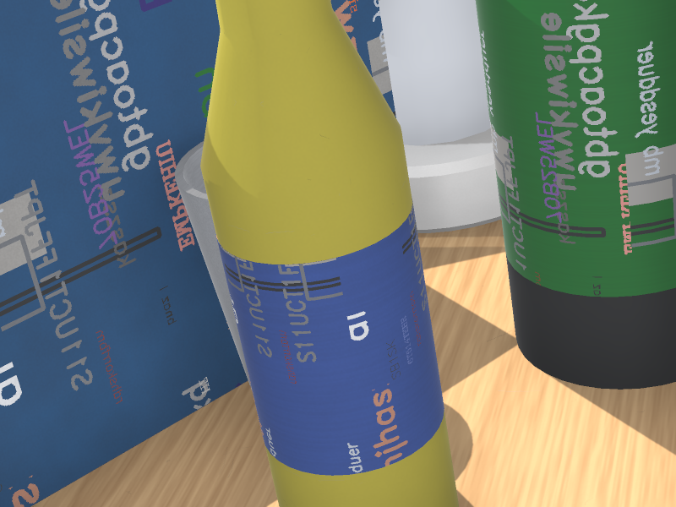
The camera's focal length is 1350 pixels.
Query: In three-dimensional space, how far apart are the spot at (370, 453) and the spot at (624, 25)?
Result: around 158 mm
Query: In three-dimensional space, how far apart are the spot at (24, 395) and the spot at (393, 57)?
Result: around 242 mm
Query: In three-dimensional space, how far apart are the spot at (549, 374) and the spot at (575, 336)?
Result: around 25 mm
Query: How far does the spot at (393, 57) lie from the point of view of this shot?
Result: around 621 mm
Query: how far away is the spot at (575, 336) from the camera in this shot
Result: around 496 mm
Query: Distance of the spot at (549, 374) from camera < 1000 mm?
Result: yes
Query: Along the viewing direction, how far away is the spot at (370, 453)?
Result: around 412 mm
